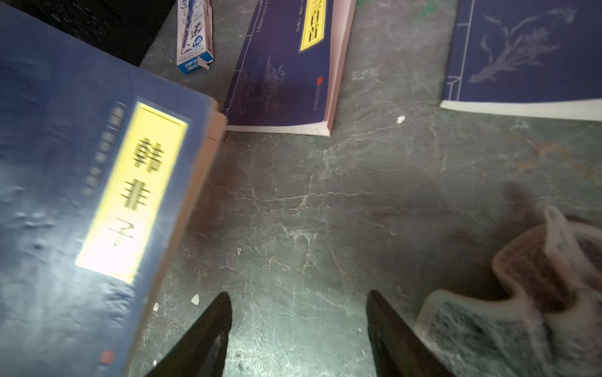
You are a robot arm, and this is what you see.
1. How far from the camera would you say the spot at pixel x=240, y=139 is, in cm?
23.8cm
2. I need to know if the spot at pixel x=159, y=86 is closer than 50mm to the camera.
no
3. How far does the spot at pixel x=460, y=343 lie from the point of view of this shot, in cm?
13.1cm
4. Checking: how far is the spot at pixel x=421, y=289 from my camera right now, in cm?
14.7cm
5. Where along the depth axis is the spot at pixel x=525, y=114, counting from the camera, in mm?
152mm
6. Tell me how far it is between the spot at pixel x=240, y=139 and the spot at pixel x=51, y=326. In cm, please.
18.6cm
